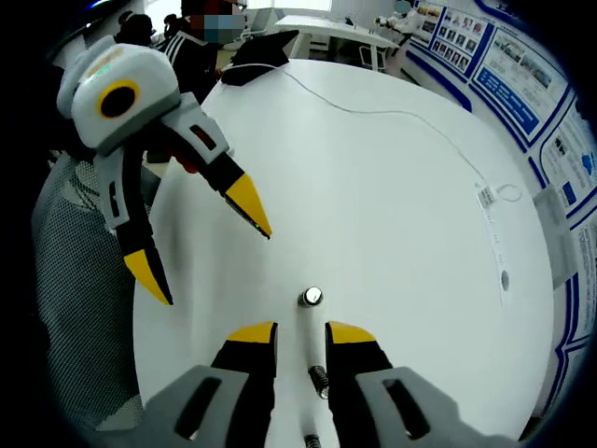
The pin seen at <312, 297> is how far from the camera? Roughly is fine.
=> Its depth is about 14 centimeters.
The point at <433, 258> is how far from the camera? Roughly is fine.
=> Its depth is about 22 centimeters.
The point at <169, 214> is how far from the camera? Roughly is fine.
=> Its depth is about 21 centimeters.
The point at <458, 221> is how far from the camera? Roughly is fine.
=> Its depth is about 25 centimeters.
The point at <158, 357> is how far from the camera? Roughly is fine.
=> Its depth is about 14 centimeters.
